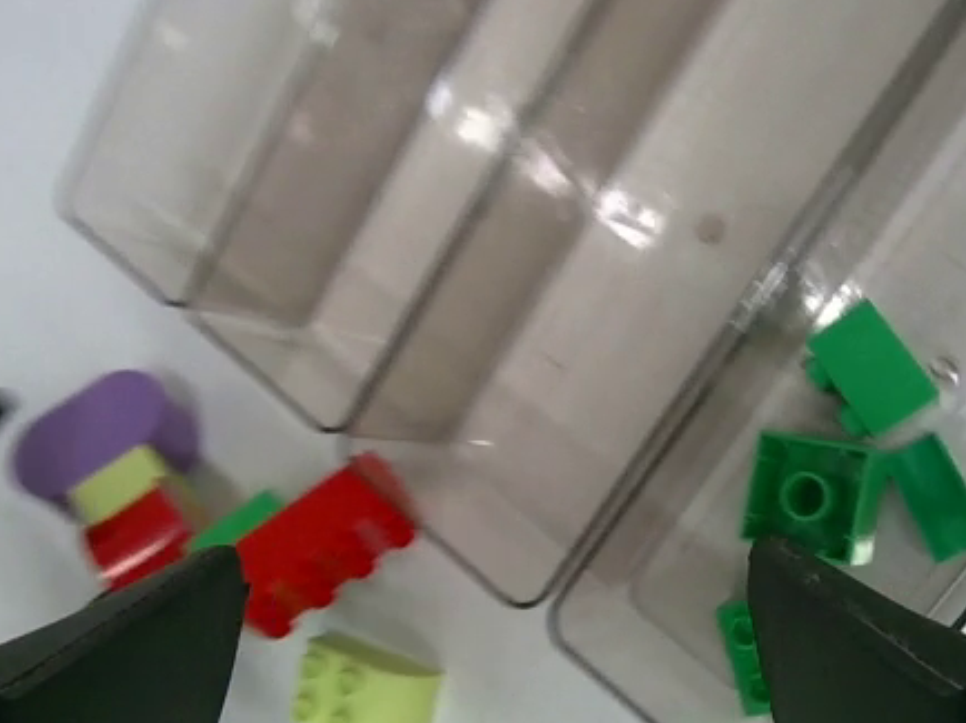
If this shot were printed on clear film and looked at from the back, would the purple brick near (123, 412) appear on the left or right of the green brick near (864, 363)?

Right

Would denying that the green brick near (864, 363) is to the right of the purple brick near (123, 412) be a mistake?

Yes

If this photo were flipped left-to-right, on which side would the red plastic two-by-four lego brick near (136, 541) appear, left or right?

Right

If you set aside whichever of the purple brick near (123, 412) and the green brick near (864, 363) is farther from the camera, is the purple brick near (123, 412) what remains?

No

